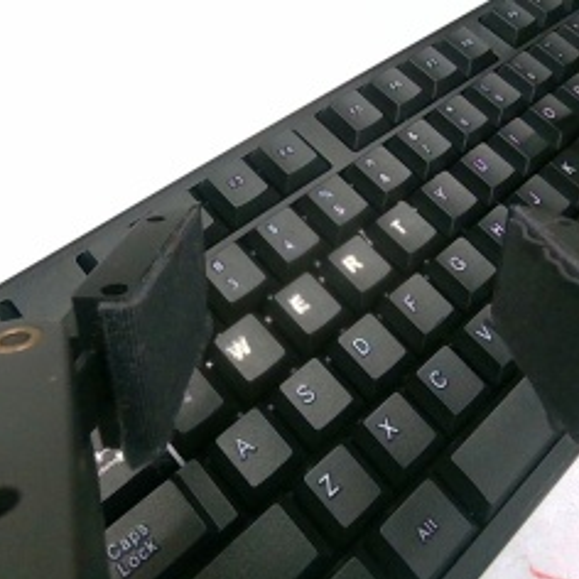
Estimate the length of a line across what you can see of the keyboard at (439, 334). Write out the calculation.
Actual size ≈ 13.1 cm
Opposite edges: (306, 107), (537, 500)
Apparent size = √((537 - 306)² + (500 - 107)²) = 456 px
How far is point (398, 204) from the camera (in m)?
0.154
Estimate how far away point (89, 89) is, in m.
0.188
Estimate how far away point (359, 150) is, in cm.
16.7
